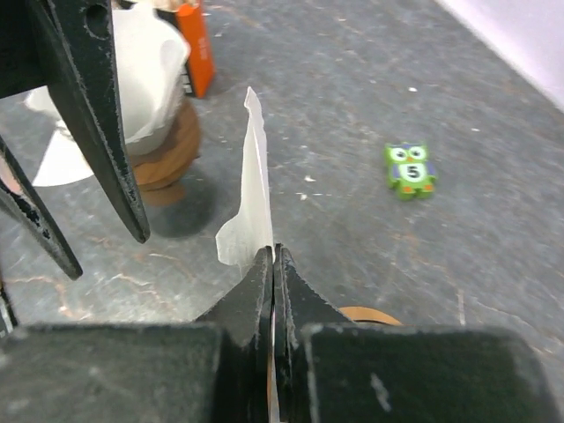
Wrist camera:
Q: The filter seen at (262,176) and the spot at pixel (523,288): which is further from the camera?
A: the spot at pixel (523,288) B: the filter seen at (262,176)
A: A
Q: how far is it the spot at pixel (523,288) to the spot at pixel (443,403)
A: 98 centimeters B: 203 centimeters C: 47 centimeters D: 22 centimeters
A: C
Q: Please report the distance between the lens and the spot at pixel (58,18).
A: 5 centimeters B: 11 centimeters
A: B
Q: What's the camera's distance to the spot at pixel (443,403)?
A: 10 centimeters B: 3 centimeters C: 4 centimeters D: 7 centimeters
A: B
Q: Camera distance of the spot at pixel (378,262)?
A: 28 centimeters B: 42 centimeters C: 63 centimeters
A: B
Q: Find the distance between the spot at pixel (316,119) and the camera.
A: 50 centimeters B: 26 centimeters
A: A
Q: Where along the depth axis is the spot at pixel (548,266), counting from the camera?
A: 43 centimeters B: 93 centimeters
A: A
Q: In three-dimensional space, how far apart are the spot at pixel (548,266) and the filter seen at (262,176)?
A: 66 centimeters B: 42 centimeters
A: B
